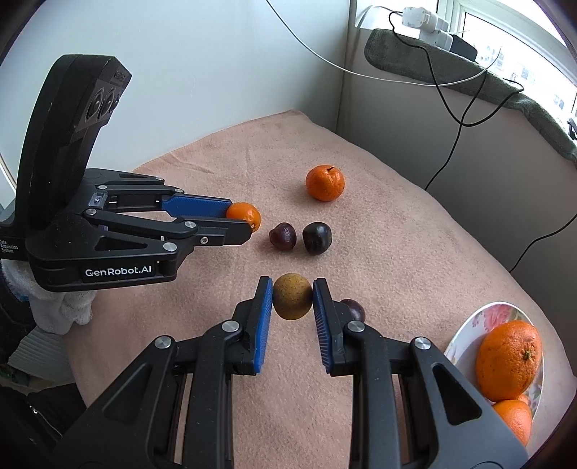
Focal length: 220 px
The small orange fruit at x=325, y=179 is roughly 4.1 cm across.
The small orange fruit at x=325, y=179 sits 21.6 cm from the camera.
